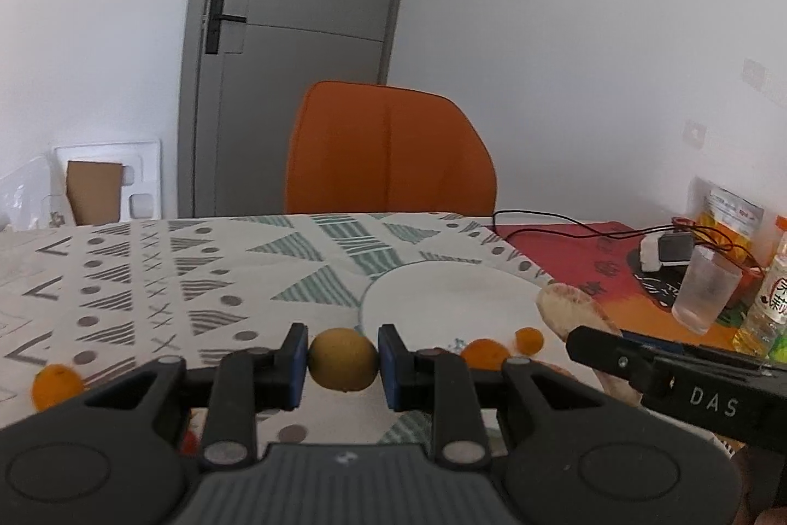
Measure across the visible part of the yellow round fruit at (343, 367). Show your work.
Physical size ≈ 2.1 cm
Edge pixels: (343, 328), (343, 391)
Apparent size = 391 - 328 = 63 px
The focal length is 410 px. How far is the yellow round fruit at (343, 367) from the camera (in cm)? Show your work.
Depth = focal length · physical size / apparent size = 410 · 2.1 / 63 = 13.7 cm
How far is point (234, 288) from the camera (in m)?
0.353
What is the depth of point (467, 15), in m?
1.212
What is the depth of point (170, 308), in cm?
31.1
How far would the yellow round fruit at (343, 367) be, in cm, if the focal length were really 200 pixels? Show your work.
Depth = focal length · physical size / apparent size = 200 · 2.1 / 63 = 6.7 cm
